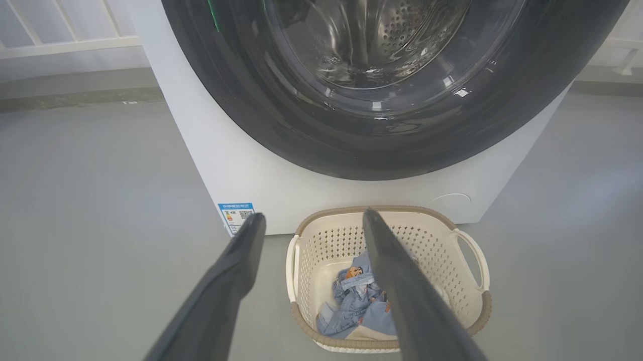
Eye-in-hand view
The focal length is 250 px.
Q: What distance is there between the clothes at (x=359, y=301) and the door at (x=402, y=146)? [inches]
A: 10 in
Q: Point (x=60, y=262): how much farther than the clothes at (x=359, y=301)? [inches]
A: 4 in
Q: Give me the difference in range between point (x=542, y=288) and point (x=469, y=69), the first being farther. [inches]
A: 5 in
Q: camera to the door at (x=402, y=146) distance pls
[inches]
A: 14 in
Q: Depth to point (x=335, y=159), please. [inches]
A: 14 in
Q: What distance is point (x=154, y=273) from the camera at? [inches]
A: 19 in
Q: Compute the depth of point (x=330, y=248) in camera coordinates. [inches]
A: 19 in
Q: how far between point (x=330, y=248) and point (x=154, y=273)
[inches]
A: 14 in
